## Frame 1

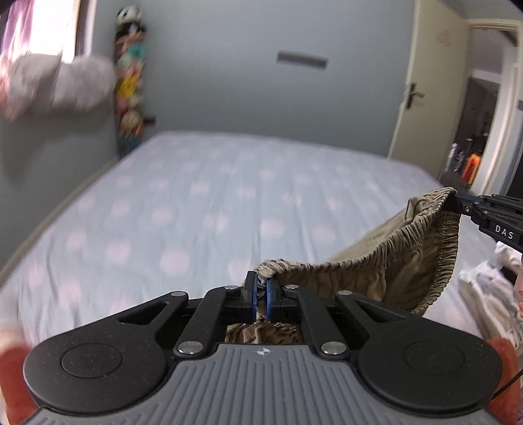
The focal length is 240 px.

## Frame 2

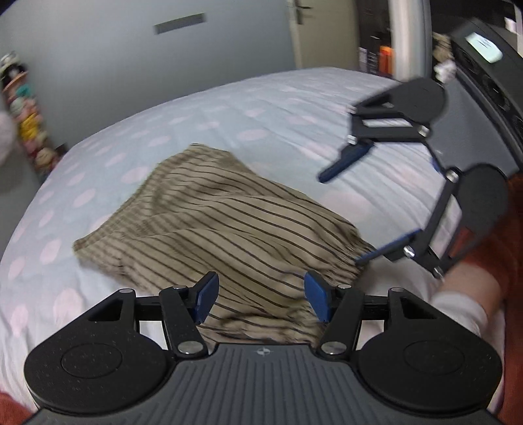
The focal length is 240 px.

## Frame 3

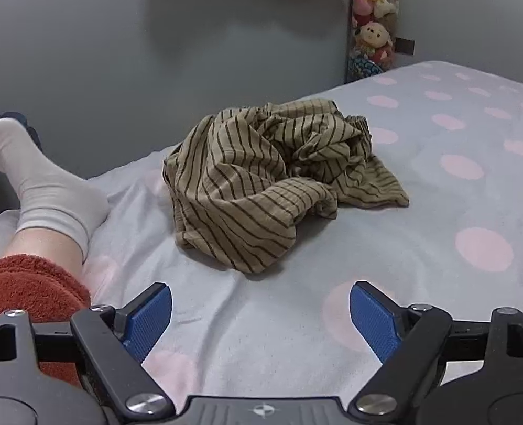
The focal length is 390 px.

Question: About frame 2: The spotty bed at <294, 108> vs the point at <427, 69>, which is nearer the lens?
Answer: spotty bed at <294, 108>

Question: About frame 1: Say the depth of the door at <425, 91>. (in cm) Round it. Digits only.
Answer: 184

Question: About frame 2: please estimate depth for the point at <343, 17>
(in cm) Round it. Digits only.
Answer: 186

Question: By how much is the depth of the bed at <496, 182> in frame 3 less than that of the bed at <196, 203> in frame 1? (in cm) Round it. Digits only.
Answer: 25

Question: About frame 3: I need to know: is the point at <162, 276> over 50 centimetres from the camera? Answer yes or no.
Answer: no

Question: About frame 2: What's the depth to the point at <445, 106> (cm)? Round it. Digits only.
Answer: 11

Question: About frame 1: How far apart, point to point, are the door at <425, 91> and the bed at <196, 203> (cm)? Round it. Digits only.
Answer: 247

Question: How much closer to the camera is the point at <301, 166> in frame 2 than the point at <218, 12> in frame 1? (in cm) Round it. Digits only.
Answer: 114

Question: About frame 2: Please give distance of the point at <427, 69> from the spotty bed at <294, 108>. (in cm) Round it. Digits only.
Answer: 186

